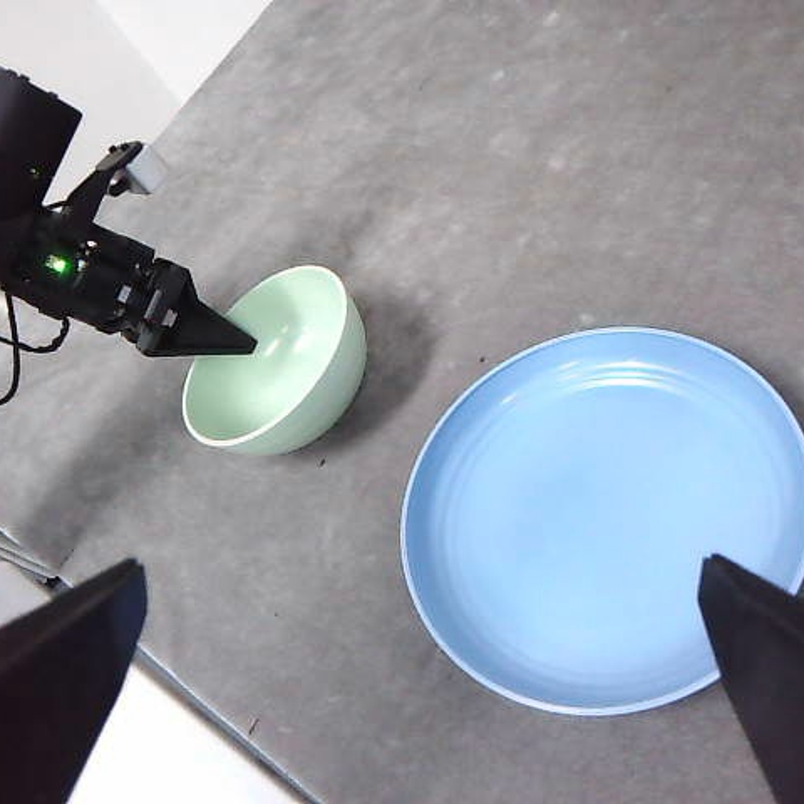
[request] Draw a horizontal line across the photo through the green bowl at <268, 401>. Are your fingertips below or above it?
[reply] Below.
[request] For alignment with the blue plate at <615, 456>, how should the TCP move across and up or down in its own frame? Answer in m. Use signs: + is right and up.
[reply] 0.099, -0.096
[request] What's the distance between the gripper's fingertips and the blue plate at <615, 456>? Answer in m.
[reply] 0.283
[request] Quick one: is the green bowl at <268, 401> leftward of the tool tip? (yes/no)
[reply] Yes.
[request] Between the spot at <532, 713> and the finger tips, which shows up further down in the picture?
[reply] The spot at <532, 713>.
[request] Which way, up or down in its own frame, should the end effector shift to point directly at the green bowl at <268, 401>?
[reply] down
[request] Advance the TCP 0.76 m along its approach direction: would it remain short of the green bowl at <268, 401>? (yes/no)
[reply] No.
